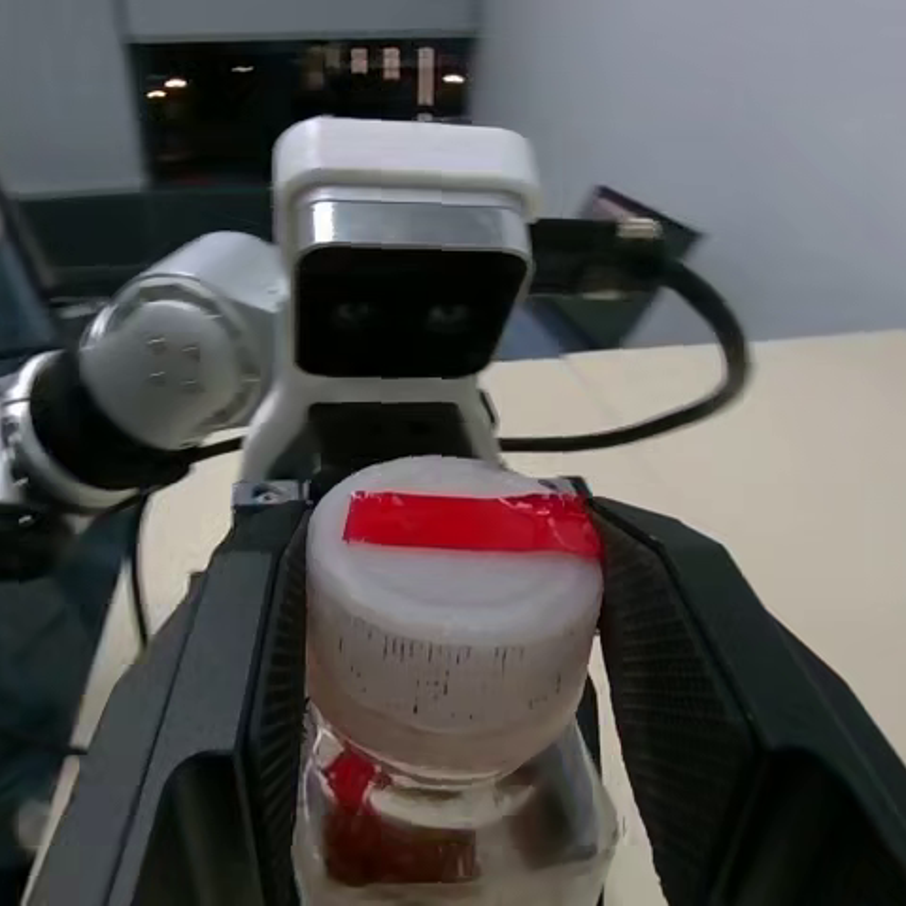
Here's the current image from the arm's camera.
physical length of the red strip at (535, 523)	3cm
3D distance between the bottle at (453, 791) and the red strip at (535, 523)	4cm
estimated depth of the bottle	10cm
